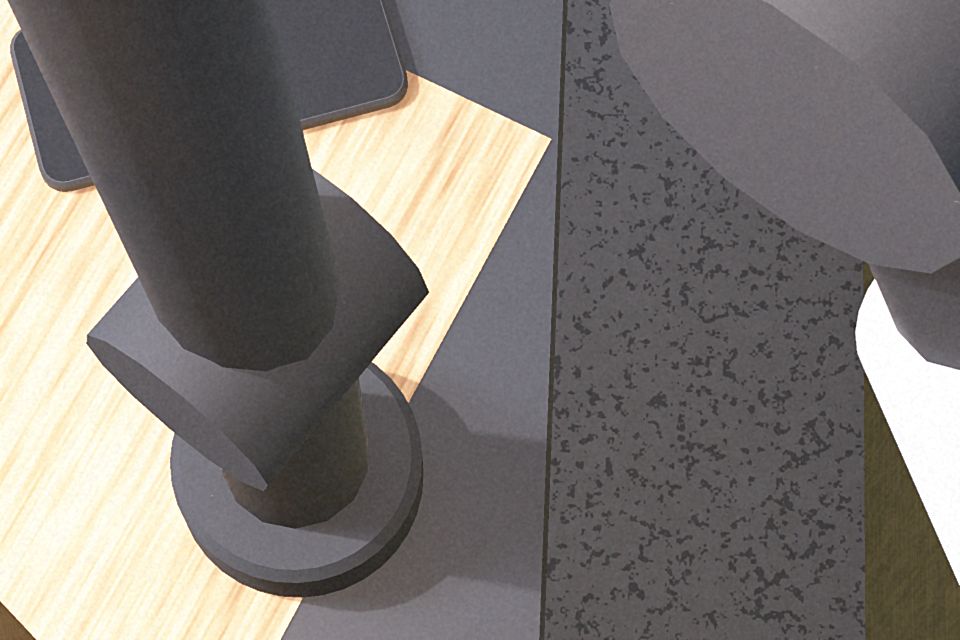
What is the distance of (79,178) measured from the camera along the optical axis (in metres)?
0.943

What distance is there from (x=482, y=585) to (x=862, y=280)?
81.1 cm

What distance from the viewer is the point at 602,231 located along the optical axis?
65.62 inches

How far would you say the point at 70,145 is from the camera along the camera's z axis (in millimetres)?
947

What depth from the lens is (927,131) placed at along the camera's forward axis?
35.6 cm

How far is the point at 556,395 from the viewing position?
162.9cm

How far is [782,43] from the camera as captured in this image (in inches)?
14.32

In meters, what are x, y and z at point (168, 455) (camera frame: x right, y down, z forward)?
(-0.121, 0.052, 0.916)

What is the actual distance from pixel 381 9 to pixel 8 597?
0.279 meters

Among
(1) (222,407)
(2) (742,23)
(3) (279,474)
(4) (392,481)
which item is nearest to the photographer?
(2) (742,23)

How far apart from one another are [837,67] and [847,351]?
1.299 metres

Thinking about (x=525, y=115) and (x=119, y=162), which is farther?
(x=525, y=115)

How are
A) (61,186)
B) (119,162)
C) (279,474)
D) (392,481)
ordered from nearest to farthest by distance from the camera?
(119,162) < (279,474) < (392,481) < (61,186)

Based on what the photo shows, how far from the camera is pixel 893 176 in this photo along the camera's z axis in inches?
14.78

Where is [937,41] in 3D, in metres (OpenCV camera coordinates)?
(0.069, -0.042, 0.357)

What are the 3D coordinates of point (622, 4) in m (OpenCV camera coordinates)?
(0.024, -0.052, 0.391)

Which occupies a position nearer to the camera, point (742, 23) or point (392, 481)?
point (742, 23)

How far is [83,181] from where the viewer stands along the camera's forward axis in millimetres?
944

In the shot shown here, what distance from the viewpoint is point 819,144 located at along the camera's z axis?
38.4 cm

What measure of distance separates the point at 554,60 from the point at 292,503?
23.8 cm

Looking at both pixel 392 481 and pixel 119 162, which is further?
pixel 392 481

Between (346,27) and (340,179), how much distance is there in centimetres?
6.4

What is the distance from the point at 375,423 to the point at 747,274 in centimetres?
80.9
